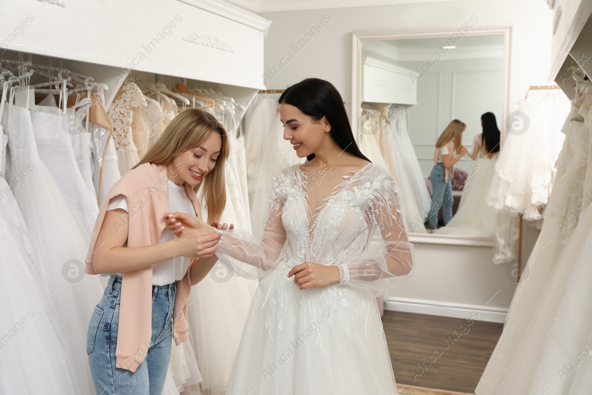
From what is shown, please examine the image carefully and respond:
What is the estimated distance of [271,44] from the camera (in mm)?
4516

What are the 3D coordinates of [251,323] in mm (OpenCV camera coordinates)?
(-149, 420, 1678)

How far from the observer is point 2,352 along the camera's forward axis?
149 centimetres

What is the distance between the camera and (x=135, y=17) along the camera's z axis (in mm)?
2176

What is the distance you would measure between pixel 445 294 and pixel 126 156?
298 cm

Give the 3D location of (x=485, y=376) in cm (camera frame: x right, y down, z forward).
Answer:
(95, 90, 253)

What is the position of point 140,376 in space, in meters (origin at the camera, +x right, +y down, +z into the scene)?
(-0.47, 0.54, 1.54)

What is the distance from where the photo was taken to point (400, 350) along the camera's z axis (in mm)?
3475

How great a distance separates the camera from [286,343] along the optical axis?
1.58m

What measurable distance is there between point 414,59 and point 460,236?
4.98ft

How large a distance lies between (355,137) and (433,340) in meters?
1.81

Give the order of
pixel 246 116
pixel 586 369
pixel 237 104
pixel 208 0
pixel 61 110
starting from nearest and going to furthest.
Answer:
pixel 586 369 < pixel 61 110 < pixel 208 0 < pixel 237 104 < pixel 246 116

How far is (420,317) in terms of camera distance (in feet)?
13.9

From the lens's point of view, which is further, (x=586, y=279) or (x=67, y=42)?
(x=67, y=42)

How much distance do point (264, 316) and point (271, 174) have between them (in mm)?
2218

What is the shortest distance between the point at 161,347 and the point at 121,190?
1.78 ft

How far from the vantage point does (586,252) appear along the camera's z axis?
4.72 ft

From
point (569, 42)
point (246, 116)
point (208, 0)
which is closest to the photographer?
point (569, 42)

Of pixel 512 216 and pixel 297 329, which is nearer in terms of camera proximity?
pixel 297 329

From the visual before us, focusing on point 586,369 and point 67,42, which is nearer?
point 586,369

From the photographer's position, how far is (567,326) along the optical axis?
1.43 metres

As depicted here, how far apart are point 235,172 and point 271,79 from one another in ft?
5.42

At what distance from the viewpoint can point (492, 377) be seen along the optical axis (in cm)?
246
